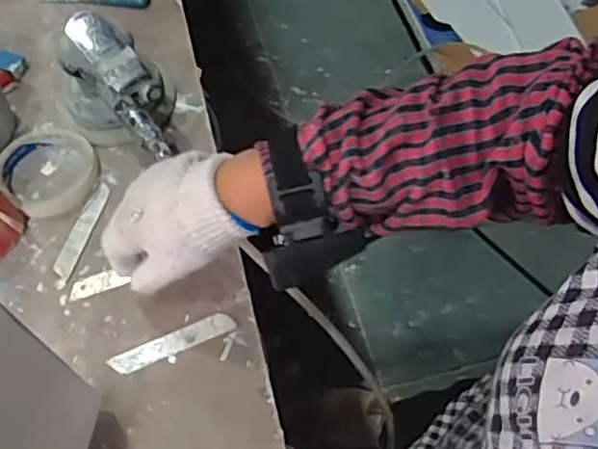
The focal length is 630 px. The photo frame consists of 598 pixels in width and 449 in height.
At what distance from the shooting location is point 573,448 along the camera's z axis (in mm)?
238

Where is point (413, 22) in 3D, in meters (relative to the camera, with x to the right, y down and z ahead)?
(0.319, -0.562, 1.759)

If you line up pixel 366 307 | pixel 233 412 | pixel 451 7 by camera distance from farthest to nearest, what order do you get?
1. pixel 451 7
2. pixel 366 307
3. pixel 233 412

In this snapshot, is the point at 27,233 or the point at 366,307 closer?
the point at 27,233

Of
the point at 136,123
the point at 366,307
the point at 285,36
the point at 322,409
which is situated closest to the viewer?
the point at 136,123

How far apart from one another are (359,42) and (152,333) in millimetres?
1641

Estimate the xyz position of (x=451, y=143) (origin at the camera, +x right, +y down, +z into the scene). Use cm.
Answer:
(9.5, -5.1, 39.5)

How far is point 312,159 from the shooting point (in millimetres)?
403

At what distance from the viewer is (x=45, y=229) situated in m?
0.574

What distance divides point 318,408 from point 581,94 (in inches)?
40.27

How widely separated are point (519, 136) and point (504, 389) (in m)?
0.153

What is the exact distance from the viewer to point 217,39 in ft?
6.090

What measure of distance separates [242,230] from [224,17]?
164.6cm

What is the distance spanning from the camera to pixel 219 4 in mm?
1965

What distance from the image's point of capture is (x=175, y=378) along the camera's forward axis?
0.494m

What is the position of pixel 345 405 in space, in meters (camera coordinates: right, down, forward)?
(0.092, 0.360, 1.260)

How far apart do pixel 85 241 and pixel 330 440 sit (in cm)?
84.6

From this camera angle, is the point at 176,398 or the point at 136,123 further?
the point at 136,123

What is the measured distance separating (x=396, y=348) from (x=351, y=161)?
1.027 metres

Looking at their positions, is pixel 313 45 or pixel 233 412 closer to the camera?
pixel 233 412

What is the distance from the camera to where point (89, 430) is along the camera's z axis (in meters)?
0.449

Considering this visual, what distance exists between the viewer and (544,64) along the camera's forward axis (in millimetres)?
381

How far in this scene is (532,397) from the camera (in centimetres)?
26.7
